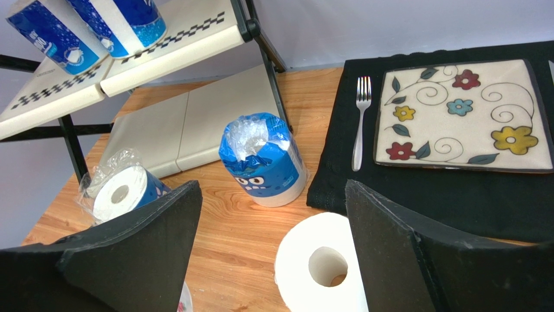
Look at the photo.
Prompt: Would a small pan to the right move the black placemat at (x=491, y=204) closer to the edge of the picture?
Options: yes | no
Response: no

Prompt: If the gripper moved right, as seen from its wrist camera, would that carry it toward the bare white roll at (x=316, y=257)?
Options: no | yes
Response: yes

